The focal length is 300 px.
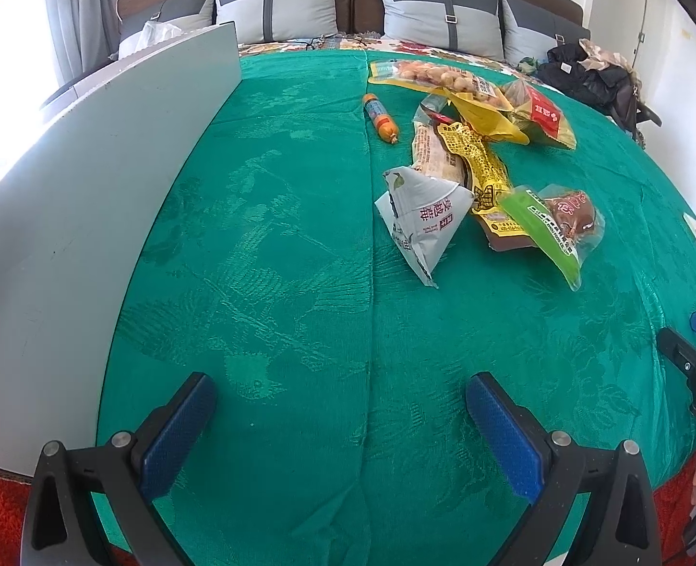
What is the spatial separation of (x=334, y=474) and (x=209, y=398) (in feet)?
0.179

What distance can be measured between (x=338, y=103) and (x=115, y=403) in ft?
1.030

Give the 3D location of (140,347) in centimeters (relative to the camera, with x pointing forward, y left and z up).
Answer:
(11.5, 9.9, -3.1)

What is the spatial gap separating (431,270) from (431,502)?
10.1 centimetres

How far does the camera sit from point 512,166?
209 mm

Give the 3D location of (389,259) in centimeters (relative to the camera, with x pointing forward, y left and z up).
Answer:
(14.6, -2.1, 1.2)

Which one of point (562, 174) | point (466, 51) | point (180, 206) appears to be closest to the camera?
point (180, 206)

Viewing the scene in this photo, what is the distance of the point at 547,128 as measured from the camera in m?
0.203

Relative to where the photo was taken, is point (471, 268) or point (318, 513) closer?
point (318, 513)

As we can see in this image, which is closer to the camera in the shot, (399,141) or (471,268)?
(471,268)

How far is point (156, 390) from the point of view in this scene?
103 millimetres

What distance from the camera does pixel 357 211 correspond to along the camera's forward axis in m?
0.167

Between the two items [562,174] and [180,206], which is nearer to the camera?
[180,206]

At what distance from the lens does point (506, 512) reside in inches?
3.02

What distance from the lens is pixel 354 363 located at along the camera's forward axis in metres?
0.115

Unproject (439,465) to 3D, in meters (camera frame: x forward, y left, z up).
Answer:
(0.091, -0.035, -0.068)

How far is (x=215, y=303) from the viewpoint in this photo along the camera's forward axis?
130 millimetres

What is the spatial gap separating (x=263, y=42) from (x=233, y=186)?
124.0 centimetres

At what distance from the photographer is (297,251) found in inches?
5.85

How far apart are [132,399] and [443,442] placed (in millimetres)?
134

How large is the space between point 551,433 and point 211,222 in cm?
19.0

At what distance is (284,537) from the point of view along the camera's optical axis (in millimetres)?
74

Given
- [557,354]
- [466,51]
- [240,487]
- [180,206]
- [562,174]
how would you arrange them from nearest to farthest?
[240,487], [557,354], [180,206], [562,174], [466,51]
